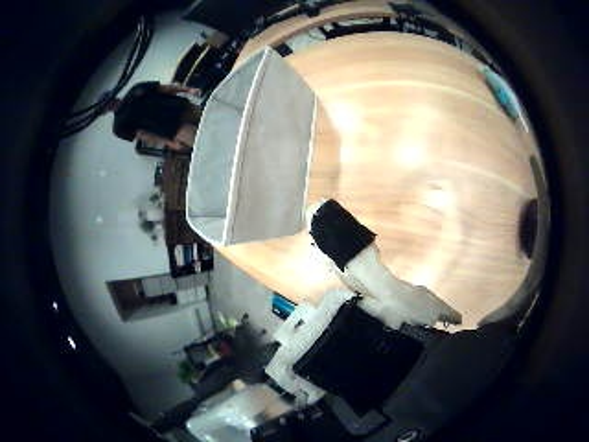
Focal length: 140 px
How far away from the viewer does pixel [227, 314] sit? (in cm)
219.5 cm
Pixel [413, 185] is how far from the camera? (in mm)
163 mm
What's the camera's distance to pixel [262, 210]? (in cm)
19.0 cm
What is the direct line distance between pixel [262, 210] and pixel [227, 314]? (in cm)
302.6 cm
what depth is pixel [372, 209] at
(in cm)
20.3 cm
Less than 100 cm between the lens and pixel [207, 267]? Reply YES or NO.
NO
